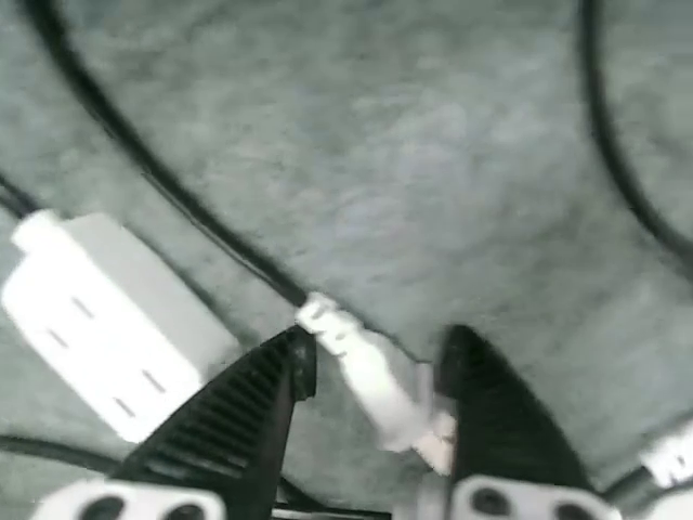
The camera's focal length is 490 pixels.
**Question:** What's the range from the camera to point <305, 288>?
A: 8.0 centimeters
B: 12.6 centimeters
C: 5.1 centimeters
**Answer:** B

**Question:** how far is point <20, 131> from point <160, 382> in real life
A: 30.2 centimeters
B: 64.9 centimeters
C: 6.5 centimeters
D: 14.0 centimeters
**Answer:** C

**Question:** From this vantage point, how far off is point <570, 479>?
A: 4.2 centimeters
B: 15.4 centimeters
C: 29.6 centimeters
D: 8.1 centimeters
**Answer:** D

**Question:** How far does point <160, 382> lie from the point of view of this shot?
A: 24.6 centimeters
B: 5.4 centimeters
C: 52.4 centimeters
D: 11.6 centimeters
**Answer:** D

